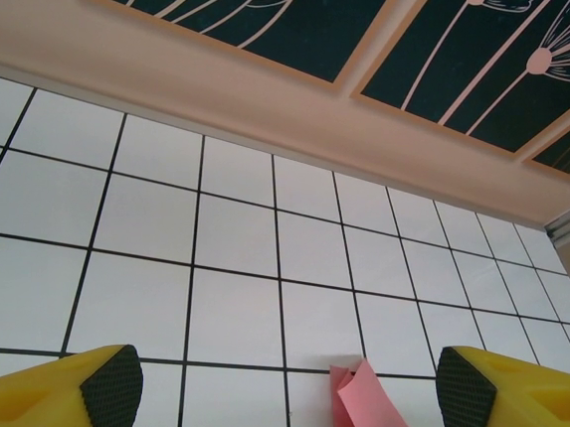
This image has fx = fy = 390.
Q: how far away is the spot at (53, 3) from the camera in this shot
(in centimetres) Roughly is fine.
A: 42 cm
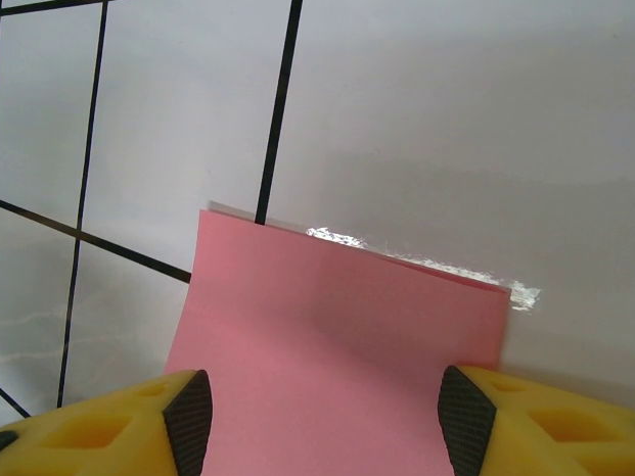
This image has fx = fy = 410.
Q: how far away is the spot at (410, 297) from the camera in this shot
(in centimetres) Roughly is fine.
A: 10 cm
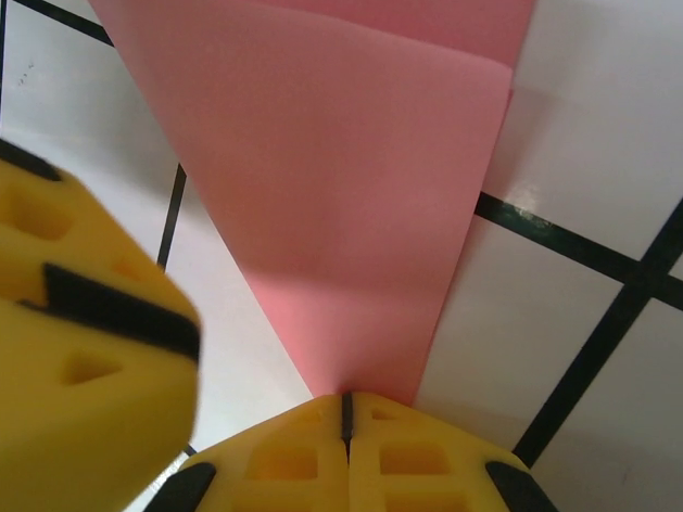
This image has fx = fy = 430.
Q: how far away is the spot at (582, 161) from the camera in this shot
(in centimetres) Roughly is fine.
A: 7 cm
